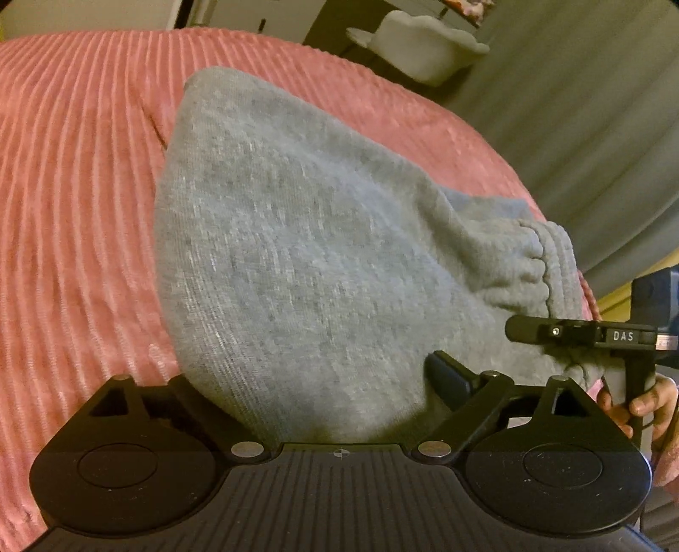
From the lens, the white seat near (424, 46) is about 38 in away.
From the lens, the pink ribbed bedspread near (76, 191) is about 6 in away.
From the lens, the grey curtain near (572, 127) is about 34 in away.
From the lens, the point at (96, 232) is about 5 in away.
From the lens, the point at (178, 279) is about 3 in away.
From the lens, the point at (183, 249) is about 4 in away.
